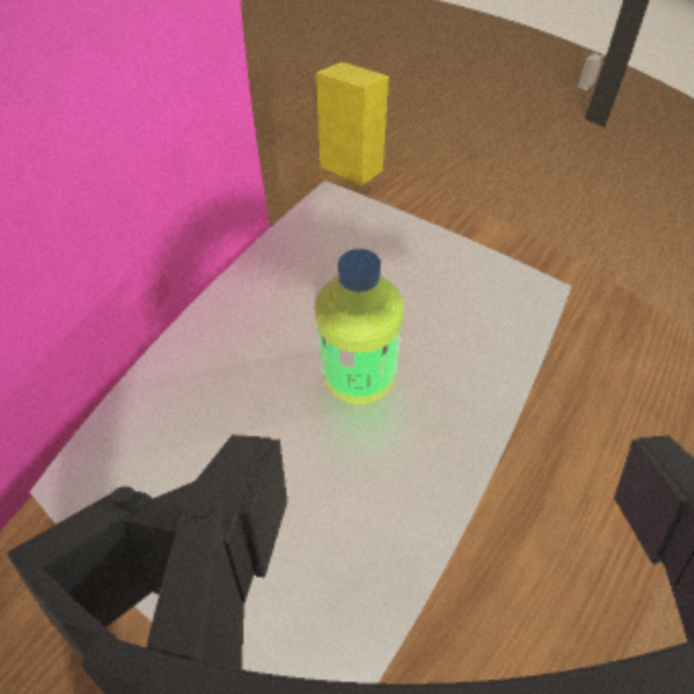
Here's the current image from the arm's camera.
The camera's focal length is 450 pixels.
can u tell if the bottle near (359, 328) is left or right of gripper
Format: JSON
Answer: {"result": "left"}
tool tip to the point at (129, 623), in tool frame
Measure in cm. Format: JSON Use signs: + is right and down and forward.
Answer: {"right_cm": -23.6, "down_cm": 25.8, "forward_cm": 10.1}
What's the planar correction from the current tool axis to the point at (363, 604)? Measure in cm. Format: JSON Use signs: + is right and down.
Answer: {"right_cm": -4.1, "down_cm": 24.4}
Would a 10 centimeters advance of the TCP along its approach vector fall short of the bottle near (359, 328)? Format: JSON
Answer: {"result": true}
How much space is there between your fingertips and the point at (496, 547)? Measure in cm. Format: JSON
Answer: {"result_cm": 29.8}
